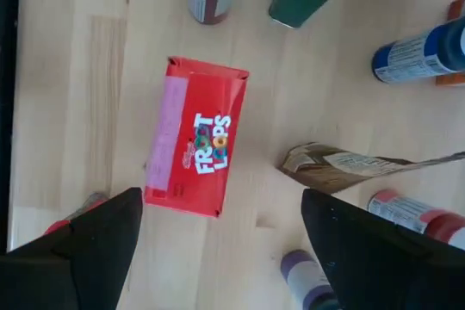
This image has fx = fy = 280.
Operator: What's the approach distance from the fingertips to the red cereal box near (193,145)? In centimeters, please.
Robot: Still 2.9 cm.
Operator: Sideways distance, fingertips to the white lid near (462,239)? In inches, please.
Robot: It's 6.3 in to the right.
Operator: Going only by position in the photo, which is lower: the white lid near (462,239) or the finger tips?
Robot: The white lid near (462,239) is lower in the photo.
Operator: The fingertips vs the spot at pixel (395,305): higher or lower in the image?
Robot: The fingertips are higher in the image.
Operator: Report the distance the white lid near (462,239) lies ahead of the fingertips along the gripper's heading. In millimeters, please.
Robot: Looks like 54 mm.
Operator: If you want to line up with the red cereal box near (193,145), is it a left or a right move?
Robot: The red cereal box near (193,145)? left.
